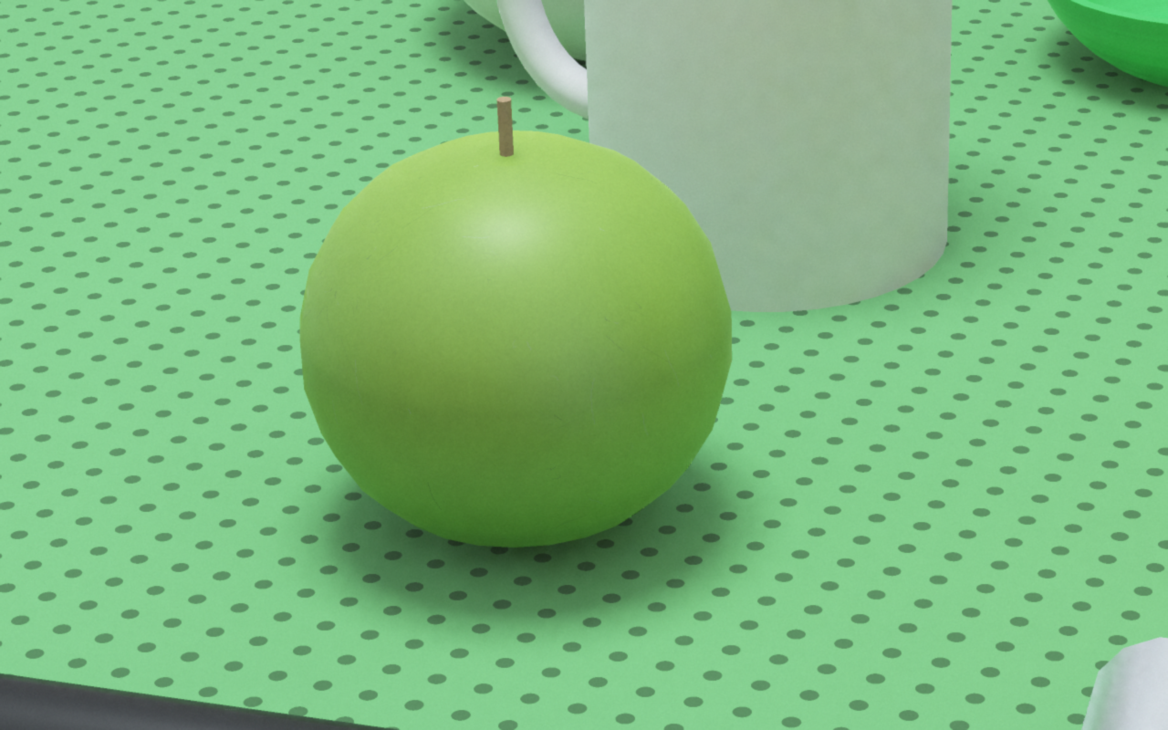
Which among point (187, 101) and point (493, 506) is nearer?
point (493, 506)

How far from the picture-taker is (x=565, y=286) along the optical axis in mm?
499

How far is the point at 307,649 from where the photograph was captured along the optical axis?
1.675ft

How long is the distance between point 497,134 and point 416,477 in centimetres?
6.5

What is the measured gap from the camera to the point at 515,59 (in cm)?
76.3

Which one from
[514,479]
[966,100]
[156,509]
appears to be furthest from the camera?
[966,100]

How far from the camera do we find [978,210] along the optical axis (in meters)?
0.667

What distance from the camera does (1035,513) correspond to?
54.4 cm

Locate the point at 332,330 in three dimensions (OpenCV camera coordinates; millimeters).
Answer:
(-43, -6, 512)

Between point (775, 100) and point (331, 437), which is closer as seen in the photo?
point (331, 437)

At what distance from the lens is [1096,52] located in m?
0.727

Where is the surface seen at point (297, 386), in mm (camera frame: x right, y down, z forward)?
(-58, 4, 601)

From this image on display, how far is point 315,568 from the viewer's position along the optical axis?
0.535 m

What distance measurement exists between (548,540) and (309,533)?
50 mm

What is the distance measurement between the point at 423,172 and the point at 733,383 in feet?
0.338

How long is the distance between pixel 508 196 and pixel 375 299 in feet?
0.094

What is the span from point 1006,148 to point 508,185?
221 mm

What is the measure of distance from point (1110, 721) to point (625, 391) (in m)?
0.107

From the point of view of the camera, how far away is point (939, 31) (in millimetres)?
619

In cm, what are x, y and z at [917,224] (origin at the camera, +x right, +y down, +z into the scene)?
(7.0, -3.0, 63.0)

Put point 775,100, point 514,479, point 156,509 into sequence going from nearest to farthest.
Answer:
point 514,479
point 156,509
point 775,100

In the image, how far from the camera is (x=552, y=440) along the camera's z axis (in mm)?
502

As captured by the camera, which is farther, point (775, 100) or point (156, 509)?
point (775, 100)
